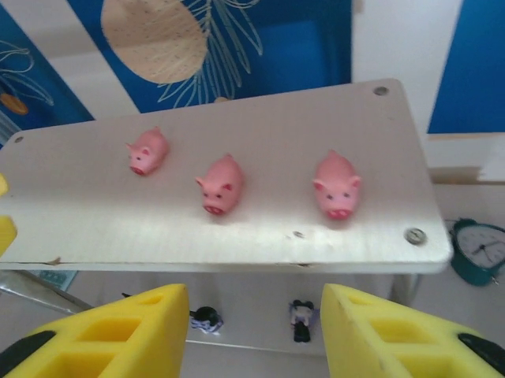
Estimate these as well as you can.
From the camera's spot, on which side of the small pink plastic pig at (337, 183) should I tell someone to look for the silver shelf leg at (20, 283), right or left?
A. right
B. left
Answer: B.
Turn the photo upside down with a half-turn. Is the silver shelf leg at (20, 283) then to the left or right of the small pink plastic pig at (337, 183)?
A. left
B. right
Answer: B.
